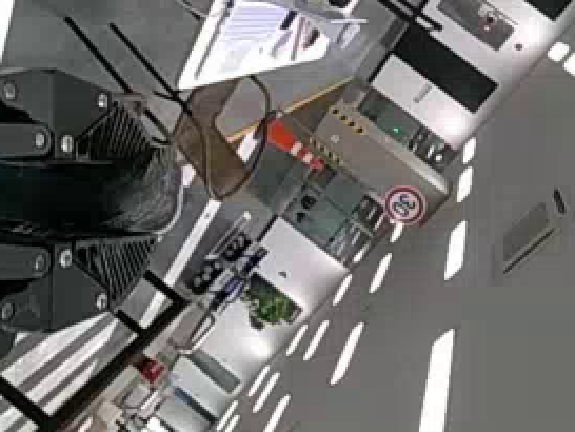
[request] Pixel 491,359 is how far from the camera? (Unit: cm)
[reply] It's roughly 323.9cm from the lens.
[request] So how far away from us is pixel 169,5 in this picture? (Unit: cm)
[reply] That's 209.8cm.
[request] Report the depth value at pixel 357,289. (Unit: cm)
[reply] I'd say 866.8cm.
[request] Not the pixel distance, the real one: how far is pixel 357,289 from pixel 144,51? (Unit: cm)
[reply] Roughly 714.2cm in a straight line.
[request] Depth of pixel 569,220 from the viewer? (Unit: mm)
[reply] 3544mm, roughly.
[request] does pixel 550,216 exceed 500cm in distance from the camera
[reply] No
